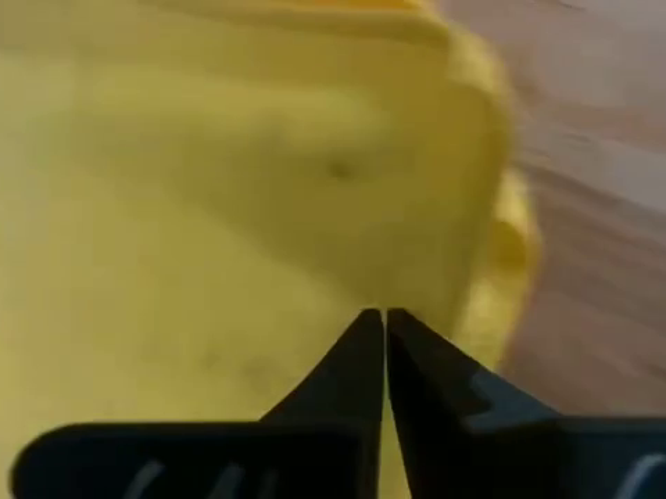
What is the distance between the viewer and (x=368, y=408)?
6.1cm

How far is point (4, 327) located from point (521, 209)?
0.184 metres

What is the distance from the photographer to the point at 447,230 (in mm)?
117

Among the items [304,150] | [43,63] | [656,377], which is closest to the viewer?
[656,377]

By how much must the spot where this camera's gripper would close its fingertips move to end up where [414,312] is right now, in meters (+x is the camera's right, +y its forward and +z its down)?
(0.008, 0.011, -0.002)

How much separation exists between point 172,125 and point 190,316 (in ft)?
0.202

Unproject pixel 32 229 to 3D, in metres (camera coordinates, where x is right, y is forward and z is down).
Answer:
(-0.109, 0.165, -0.007)

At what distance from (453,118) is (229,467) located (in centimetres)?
10.4

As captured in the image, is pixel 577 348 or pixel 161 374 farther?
pixel 161 374

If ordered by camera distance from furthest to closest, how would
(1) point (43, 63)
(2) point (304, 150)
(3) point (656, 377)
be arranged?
(1) point (43, 63) > (2) point (304, 150) > (3) point (656, 377)

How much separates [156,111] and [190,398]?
93 millimetres

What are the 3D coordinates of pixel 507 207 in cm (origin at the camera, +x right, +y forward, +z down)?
(4.4, 11.2, -1.1)

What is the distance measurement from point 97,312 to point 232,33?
103 millimetres

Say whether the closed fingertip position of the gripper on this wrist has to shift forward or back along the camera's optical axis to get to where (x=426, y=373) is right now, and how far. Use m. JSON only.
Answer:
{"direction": "back", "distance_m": 0.038}

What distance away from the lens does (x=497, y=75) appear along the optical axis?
113mm

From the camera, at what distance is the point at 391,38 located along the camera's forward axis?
0.122 metres

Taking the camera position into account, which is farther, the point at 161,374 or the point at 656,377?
the point at 161,374

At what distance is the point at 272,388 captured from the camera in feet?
0.441

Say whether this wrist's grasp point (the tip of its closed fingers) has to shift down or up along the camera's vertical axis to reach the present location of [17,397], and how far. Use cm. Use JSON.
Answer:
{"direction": "down", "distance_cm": 3.6}

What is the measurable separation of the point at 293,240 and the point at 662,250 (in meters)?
0.093

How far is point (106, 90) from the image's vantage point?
6.06 inches

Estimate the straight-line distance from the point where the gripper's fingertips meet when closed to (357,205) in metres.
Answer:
0.036

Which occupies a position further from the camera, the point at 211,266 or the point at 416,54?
the point at 211,266

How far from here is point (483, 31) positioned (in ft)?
0.377

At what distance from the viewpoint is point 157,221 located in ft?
0.486

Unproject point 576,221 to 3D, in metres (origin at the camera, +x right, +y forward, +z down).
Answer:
(0.059, 0.107, -0.007)

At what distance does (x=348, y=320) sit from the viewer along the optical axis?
12.6cm
